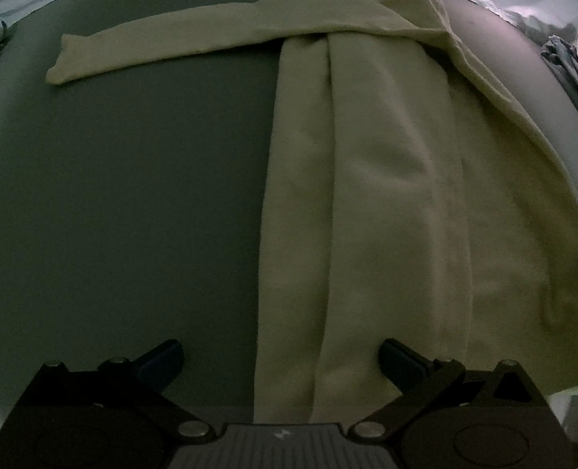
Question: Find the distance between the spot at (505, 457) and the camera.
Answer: About 1.5in.

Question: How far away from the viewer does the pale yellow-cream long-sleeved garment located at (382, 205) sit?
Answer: About 5.2in.

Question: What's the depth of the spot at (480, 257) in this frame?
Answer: About 6.0in.

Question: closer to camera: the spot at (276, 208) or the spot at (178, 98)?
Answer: The spot at (276, 208).

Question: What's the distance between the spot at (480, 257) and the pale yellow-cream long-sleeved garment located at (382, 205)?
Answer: About 3.1in.

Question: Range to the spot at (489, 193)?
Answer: About 6.5in.

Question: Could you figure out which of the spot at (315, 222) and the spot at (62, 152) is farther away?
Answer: The spot at (62, 152).

